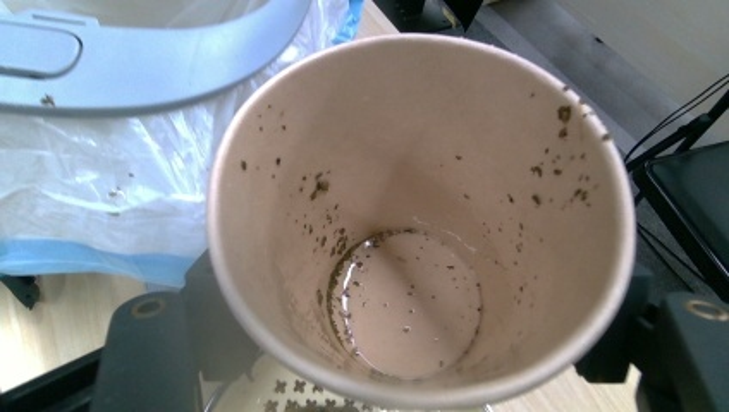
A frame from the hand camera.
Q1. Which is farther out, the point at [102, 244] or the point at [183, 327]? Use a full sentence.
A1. Comparing the point at [183, 327] and the point at [102, 244], the more distant object is the point at [102, 244].

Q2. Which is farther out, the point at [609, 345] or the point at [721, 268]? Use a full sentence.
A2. Comparing the point at [721, 268] and the point at [609, 345], the more distant object is the point at [721, 268].

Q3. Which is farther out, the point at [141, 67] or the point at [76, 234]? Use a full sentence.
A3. Comparing the point at [76, 234] and the point at [141, 67], the more distant object is the point at [76, 234].

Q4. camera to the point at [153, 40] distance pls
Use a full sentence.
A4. In camera coordinates, the point at [153, 40] has a depth of 13.9 cm.

